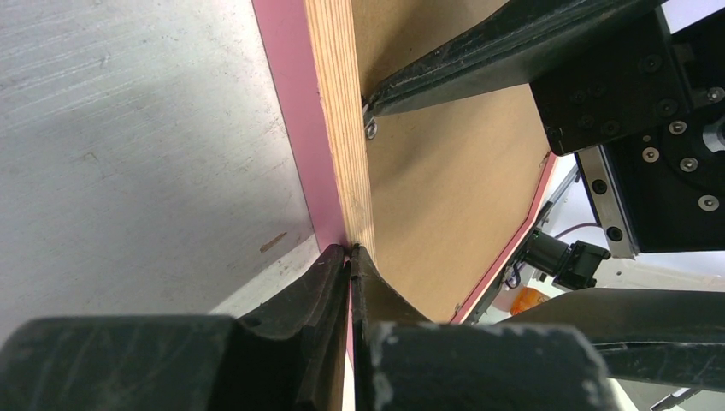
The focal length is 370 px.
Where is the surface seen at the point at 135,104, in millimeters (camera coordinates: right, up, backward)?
(-50, 24, -82)

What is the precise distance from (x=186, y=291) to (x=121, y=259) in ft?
0.087

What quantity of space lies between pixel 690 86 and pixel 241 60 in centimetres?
13.6

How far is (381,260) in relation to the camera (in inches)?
8.02

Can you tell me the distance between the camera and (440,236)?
0.261m

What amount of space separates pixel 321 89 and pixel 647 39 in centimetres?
10.7

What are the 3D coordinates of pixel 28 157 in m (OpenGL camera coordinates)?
(-0.065, 0.010, -0.072)

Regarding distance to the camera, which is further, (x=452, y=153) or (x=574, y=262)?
(x=574, y=262)

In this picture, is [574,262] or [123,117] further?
[574,262]

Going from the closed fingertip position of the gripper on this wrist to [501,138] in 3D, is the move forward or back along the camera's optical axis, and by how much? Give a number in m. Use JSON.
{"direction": "forward", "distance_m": 0.119}

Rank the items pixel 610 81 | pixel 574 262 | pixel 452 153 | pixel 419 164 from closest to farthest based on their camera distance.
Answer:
pixel 610 81
pixel 419 164
pixel 452 153
pixel 574 262

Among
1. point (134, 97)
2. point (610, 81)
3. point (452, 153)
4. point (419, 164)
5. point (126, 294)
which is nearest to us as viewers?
point (134, 97)

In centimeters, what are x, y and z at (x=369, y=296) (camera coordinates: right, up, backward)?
(0.2, -2.1, -9.0)

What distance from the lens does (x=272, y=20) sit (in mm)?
93

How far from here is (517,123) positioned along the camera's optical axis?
286mm

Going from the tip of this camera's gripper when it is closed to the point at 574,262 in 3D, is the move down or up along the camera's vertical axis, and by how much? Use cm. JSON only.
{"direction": "down", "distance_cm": 6.5}

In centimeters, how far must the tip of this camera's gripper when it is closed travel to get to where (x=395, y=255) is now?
7.0

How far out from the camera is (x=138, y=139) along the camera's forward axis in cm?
8.6

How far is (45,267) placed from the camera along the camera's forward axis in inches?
3.26

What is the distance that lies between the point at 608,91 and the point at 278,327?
138mm

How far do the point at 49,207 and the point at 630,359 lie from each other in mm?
148

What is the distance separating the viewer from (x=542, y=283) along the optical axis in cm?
108.8

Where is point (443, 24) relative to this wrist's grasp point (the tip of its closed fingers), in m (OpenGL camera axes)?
(0.039, 0.093, -0.001)

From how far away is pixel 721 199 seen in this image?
125 millimetres

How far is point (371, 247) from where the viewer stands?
0.158 meters

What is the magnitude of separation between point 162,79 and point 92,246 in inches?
1.71
